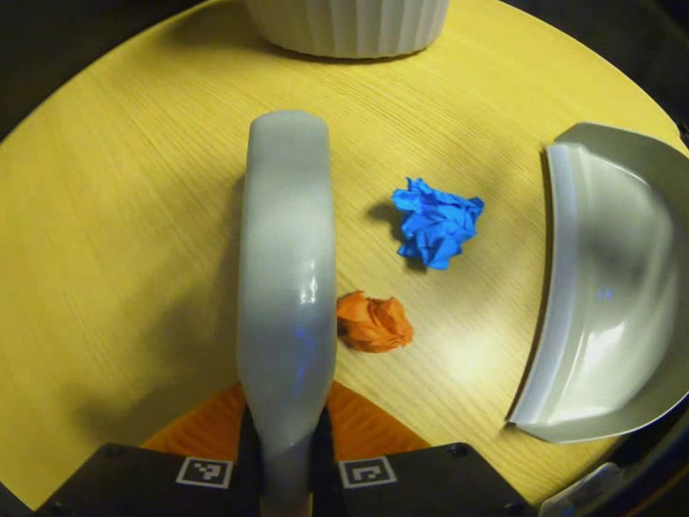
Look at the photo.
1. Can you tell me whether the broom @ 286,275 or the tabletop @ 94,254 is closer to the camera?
the broom
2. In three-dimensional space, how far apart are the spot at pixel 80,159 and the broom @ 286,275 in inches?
8.1 inches
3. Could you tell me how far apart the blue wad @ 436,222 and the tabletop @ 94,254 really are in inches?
7.7 inches
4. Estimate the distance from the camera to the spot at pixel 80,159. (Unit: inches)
6.4 inches
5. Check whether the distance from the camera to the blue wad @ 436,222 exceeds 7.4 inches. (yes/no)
no
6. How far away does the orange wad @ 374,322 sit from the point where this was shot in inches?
5.3 inches
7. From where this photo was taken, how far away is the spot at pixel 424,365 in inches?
5.7 inches
